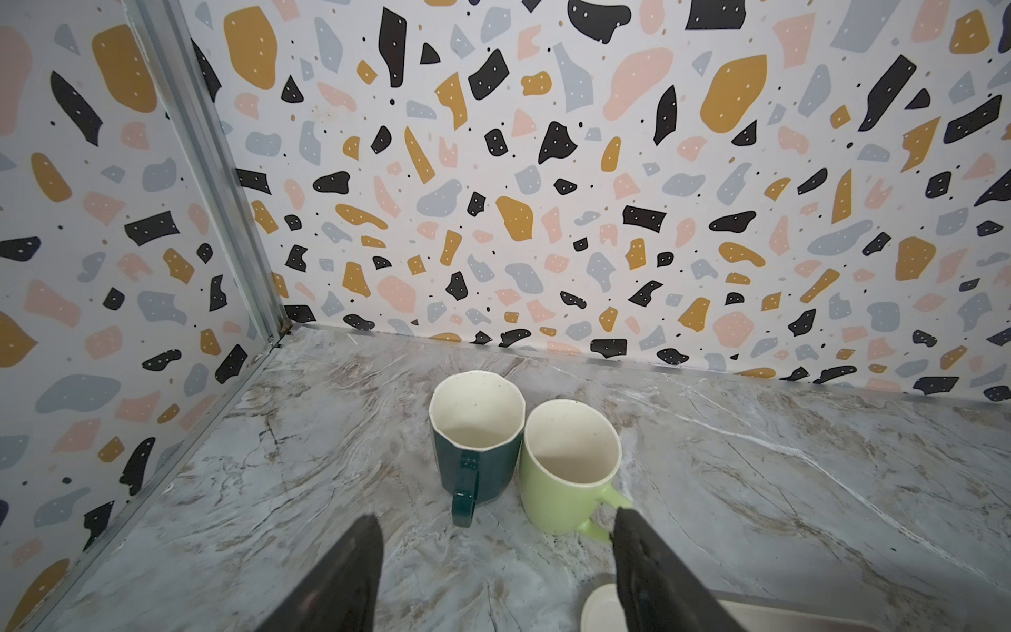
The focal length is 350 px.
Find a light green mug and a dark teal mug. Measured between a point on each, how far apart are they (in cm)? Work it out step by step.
Light green mug: at (570, 457), depth ≈ 35.8 cm
Dark teal mug: at (479, 404), depth ≈ 35.1 cm
Gap across the image ≈ 10.5 cm
Depth gap = 35.8 - 35.1 = 0.7 cm
Total distance = √(gap across the image² + depth gap²) = √(10.5² + 0.7²) = 10.5 cm
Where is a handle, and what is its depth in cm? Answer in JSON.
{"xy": [465, 492], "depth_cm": 26.7}
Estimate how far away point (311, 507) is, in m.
0.35
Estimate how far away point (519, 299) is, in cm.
52.6
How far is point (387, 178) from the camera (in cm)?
43.8
